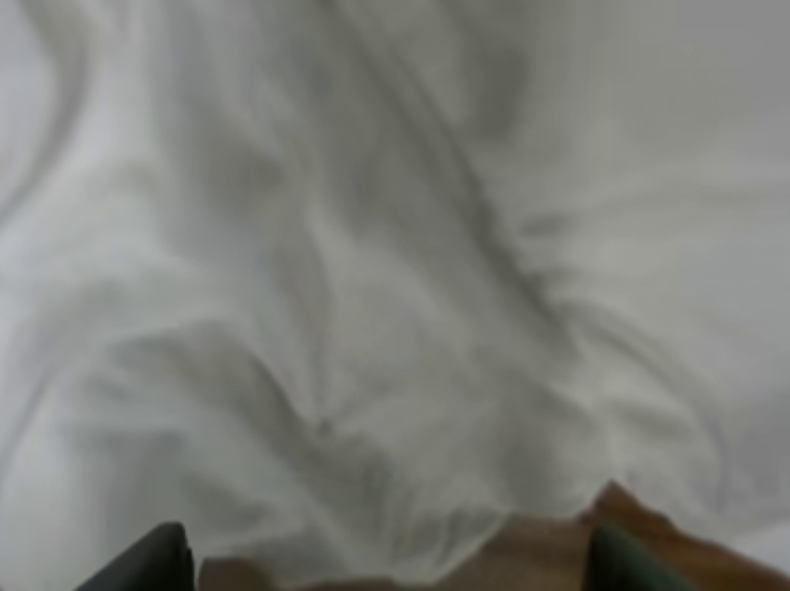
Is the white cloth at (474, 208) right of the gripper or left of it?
right
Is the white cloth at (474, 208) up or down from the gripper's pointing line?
up
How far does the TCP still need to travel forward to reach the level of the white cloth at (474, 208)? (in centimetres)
7.8
